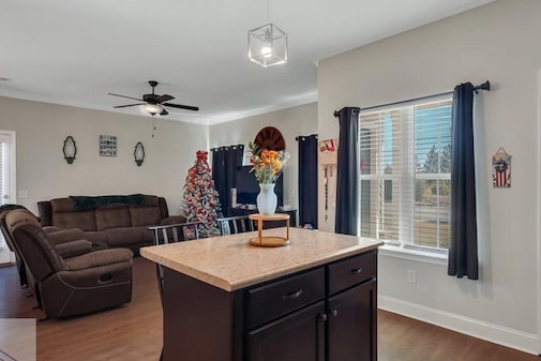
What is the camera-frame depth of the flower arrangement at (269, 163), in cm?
209.6
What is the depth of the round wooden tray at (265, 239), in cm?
208.6
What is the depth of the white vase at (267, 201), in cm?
208.2
